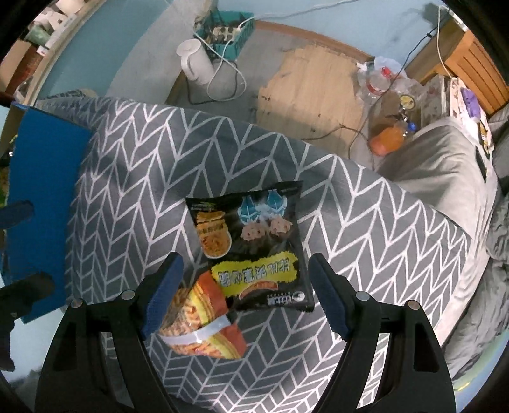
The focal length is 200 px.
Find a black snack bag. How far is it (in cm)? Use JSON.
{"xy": [248, 233], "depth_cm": 13.8}
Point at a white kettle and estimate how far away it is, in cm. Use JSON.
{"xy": [197, 65], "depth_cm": 72.8}
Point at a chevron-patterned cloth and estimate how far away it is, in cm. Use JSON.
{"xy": [149, 157], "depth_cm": 17.9}
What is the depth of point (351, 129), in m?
0.82
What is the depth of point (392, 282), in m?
0.15
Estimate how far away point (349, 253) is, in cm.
15.8
